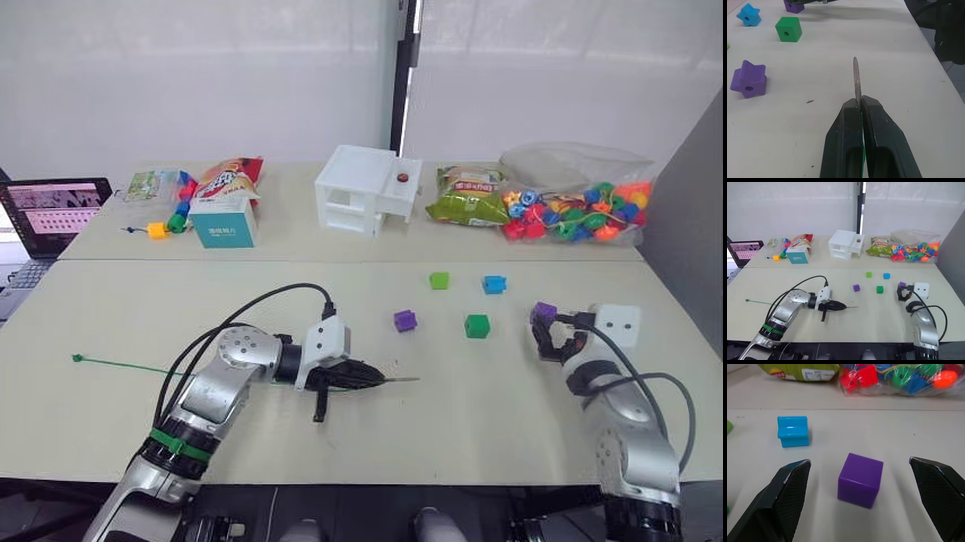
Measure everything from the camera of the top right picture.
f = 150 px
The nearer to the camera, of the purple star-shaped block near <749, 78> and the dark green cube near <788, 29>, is the purple star-shaped block.
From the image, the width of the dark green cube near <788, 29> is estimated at 38 mm.
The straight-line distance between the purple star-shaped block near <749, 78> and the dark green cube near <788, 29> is 104 mm.
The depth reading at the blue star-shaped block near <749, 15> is 259 mm.
